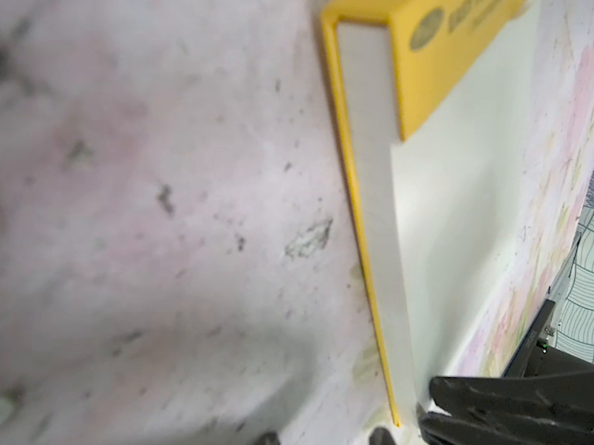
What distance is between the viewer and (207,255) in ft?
0.22

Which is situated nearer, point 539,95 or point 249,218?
point 249,218

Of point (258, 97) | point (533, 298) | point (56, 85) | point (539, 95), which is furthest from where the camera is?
point (533, 298)

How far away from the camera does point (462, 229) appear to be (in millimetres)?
133

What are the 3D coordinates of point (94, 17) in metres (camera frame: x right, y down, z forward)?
(-0.022, -0.021, 0.047)

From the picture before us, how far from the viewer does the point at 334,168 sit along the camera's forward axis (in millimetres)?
87

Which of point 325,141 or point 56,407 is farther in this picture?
point 325,141

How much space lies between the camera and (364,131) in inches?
3.10

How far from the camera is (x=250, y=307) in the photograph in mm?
79

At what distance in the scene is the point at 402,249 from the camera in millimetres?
99

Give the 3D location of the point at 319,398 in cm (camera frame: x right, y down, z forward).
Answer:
(0.6, 4.3, 11.0)

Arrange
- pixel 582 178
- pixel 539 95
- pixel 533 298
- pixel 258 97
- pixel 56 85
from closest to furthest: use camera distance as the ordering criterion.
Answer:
pixel 56 85 → pixel 258 97 → pixel 539 95 → pixel 533 298 → pixel 582 178

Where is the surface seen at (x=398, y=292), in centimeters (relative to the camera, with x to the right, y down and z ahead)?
(2.7, 1.7, 10.9)

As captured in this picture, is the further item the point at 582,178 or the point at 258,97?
the point at 582,178

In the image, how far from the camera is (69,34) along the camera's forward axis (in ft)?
0.15

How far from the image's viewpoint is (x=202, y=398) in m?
0.08

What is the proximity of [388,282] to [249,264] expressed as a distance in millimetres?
46

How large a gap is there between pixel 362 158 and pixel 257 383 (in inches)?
1.88

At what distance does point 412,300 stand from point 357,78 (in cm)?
6.3

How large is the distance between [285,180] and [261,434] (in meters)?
0.05

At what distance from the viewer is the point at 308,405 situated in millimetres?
106

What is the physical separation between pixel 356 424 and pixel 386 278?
5.4 centimetres
